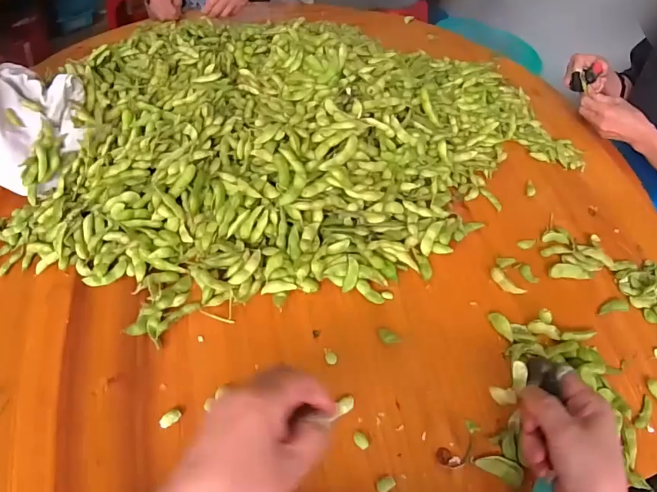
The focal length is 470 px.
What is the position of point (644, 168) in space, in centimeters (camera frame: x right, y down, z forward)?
(54.4, -15.3, 68.4)

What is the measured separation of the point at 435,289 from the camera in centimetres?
47.5

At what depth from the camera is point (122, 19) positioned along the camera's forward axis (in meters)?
2.670

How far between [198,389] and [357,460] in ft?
0.497

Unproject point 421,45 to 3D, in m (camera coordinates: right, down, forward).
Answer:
(0.180, -0.405, 0.869)

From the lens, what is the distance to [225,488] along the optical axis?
0.761 feet

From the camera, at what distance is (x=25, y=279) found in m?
0.469

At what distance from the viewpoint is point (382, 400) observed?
393mm

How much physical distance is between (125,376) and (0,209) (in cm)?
38.3

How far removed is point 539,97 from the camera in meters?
0.788

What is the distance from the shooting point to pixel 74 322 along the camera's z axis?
1.435 feet

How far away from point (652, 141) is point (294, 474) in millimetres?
747

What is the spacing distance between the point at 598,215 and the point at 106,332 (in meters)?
0.626

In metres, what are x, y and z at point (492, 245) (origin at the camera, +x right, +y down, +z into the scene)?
(0.188, -0.004, 0.520)

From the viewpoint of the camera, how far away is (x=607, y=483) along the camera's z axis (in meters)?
0.253

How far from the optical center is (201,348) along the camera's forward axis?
1.389 feet
